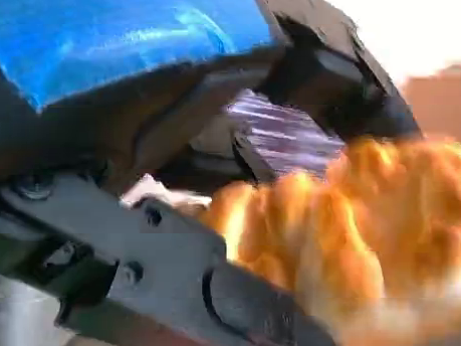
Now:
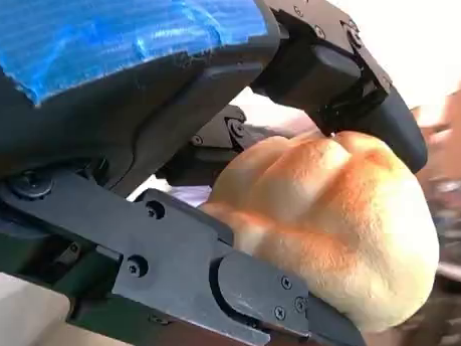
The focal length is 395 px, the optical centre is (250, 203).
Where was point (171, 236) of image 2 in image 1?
moved
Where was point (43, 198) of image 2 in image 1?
on the gripper
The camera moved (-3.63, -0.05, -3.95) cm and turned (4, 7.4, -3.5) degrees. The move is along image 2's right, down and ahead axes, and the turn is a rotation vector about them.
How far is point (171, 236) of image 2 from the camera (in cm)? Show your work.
In image 1: it moved, so can't triangulate
Depth ≈ 7.6 cm
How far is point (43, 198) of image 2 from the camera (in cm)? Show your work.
In image 1: it moves with the camera, so can't triangulate
Depth ≈ 6.2 cm
